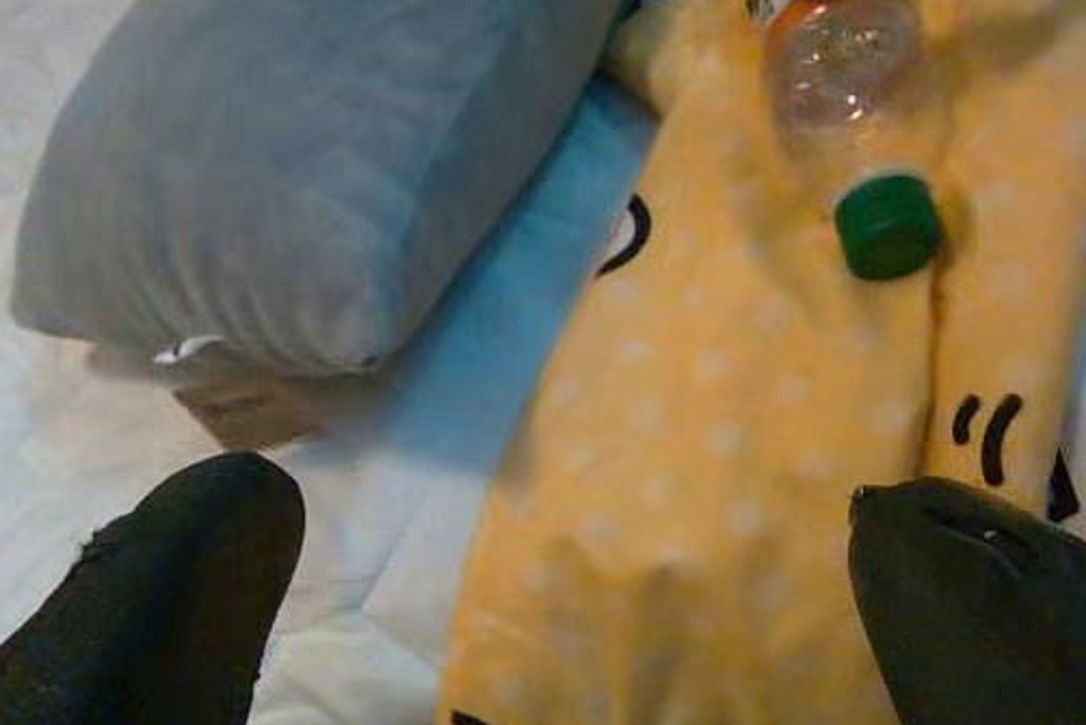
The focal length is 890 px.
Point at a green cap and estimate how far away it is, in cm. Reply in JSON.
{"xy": [885, 215], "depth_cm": 26.8}
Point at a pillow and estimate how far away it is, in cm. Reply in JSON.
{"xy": [319, 107], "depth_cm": 28.8}
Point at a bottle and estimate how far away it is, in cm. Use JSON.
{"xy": [857, 107], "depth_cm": 28.9}
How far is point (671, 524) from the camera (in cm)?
28.4
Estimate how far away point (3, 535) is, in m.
0.43
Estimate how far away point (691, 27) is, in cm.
39.7
